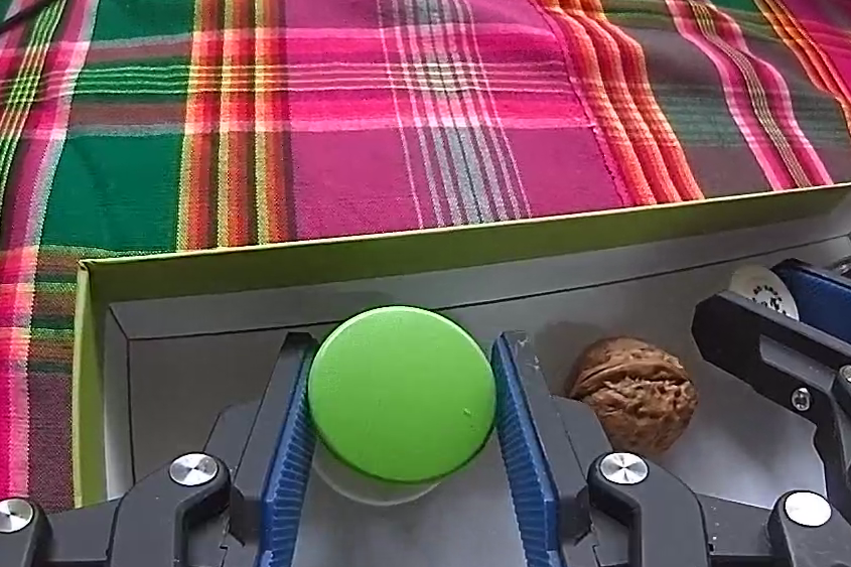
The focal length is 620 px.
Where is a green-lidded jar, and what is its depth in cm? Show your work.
Pixel: (402, 391)
Edge pixels: (306, 395), (495, 395)
Apparent size = 495 - 306 = 189 px
Real size ≈ 3.2 cm
Distance from the camera = focal length * real size / apparent size = 620 * 3.2 / 189 = 10.5 cm
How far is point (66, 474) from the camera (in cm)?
10.8
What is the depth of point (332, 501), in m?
0.116
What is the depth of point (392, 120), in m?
0.180
